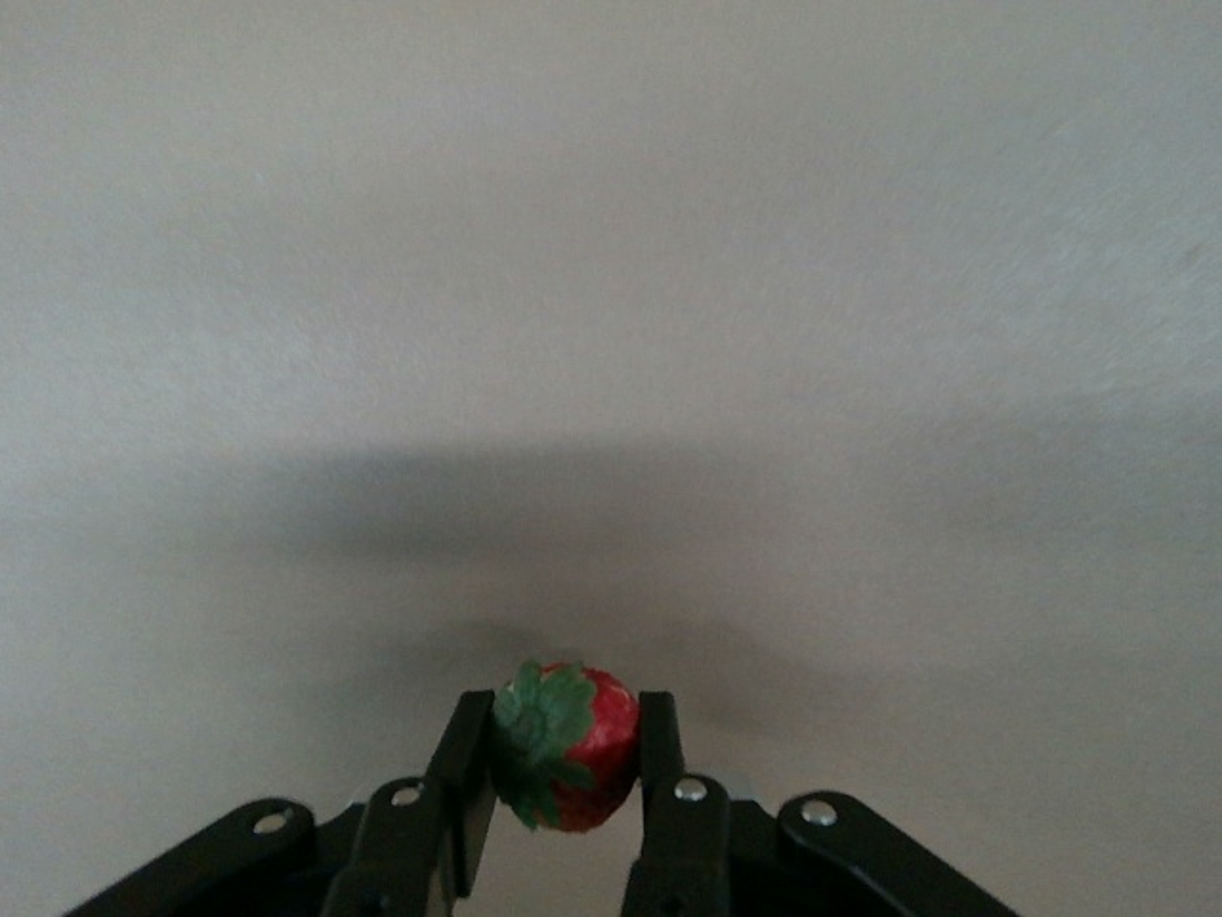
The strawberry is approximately 3 cm in width.
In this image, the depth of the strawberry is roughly 14 cm.
